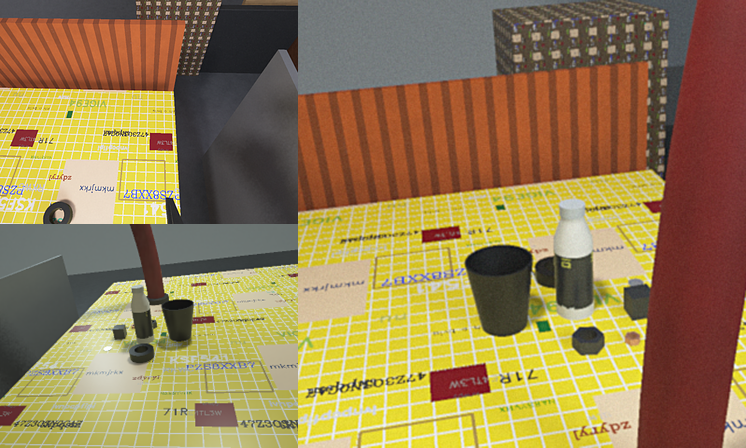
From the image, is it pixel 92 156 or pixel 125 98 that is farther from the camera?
pixel 125 98

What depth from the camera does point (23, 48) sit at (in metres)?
0.58

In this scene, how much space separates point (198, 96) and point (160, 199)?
1071 mm

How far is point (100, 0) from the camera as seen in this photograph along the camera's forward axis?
2.08 metres

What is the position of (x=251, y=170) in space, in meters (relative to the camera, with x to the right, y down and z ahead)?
(0.316, 0.179, 0.627)

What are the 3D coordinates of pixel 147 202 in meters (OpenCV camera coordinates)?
(-0.003, 0.211, 0.470)

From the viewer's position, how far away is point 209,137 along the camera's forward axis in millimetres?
1276

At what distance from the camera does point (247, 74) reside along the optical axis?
5.114ft

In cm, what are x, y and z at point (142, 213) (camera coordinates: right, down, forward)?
(-1.6, 23.0, 45.8)

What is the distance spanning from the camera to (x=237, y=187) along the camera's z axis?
719 millimetres

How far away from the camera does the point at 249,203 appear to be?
2.074 ft

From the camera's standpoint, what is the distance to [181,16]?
1125mm

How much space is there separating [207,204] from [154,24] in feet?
3.12

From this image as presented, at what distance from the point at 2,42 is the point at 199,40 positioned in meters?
1.04

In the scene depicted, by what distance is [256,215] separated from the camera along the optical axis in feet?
1.96

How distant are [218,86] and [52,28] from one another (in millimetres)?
1236

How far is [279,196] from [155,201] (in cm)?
29.9

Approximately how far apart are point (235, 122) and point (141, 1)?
785 mm

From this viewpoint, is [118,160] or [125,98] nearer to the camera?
[118,160]

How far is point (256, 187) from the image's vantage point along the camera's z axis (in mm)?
599
